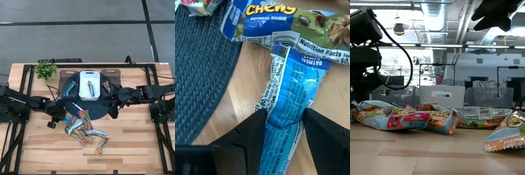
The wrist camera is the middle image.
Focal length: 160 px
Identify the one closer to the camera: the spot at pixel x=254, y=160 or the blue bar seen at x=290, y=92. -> the spot at pixel x=254, y=160
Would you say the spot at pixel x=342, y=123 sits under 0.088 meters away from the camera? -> nope
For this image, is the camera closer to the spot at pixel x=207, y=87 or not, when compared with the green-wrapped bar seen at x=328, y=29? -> nope
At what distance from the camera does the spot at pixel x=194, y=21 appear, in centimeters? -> 12.8 centimeters
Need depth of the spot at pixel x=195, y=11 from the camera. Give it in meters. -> 0.120 meters
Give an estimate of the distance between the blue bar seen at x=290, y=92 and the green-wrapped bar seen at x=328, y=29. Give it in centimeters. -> 4.5 centimeters
